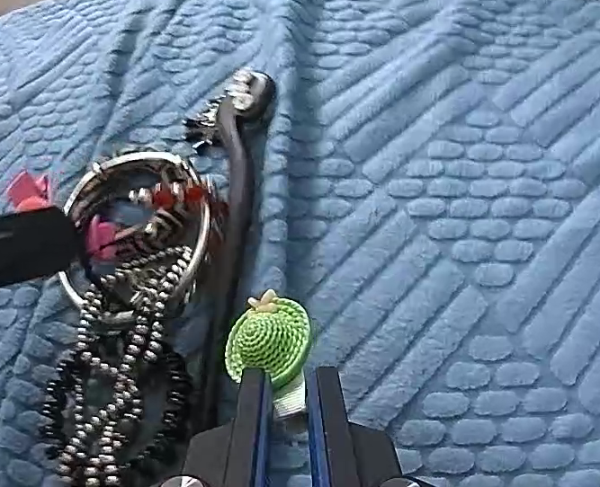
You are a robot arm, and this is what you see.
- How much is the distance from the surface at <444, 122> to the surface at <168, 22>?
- ~16.2cm
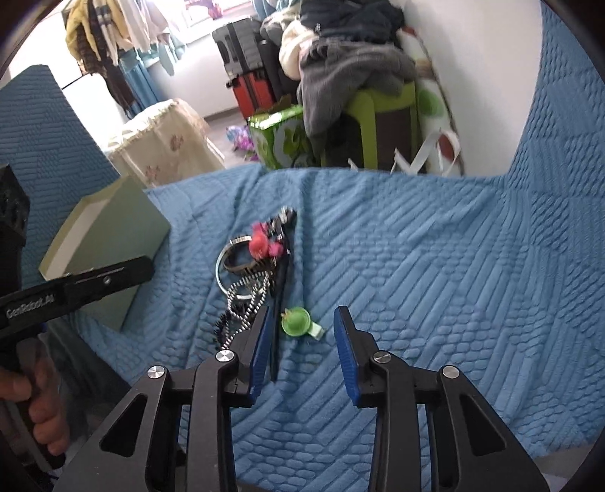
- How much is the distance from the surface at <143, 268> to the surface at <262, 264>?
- ~11.1cm
